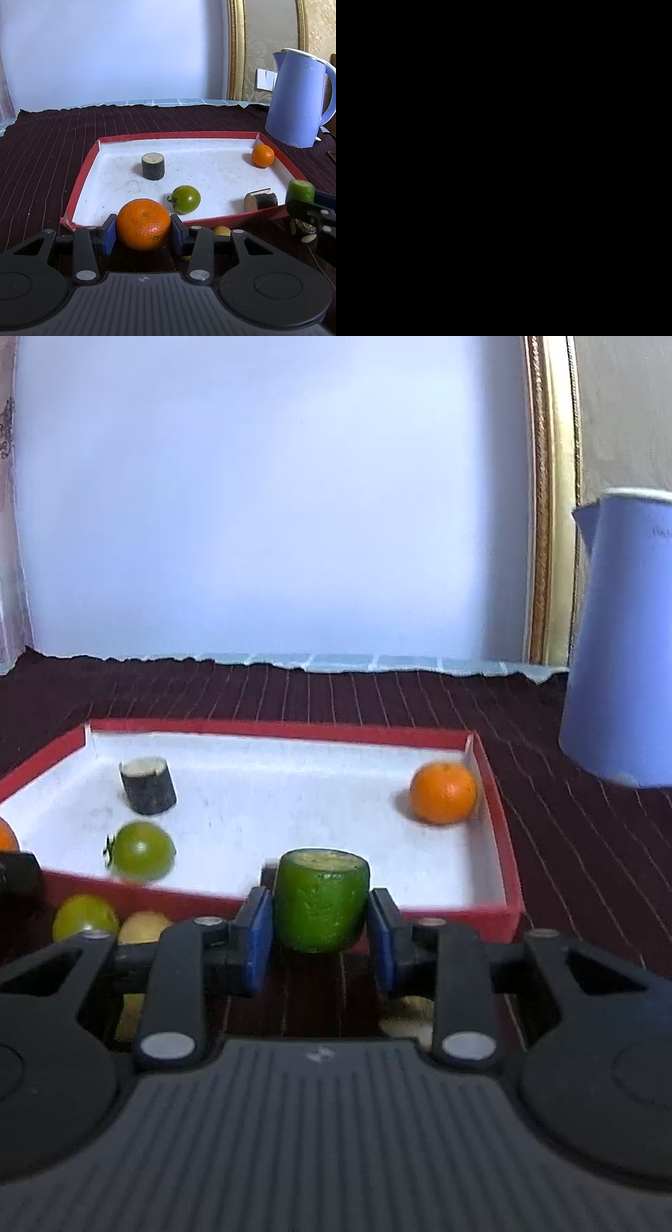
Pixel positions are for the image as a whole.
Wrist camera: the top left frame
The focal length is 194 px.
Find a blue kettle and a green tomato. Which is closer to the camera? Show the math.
Blue kettle: at (300, 98), depth: about 29.9 cm
Green tomato: at (185, 200), depth: about 21.1 cm
Comparison: 21.1 < 29.9
Answer: green tomato
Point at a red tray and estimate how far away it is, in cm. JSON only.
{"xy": [83, 173], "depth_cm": 25.8}
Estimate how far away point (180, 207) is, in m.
0.212
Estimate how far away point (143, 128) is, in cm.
43.8
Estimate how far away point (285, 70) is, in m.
0.305
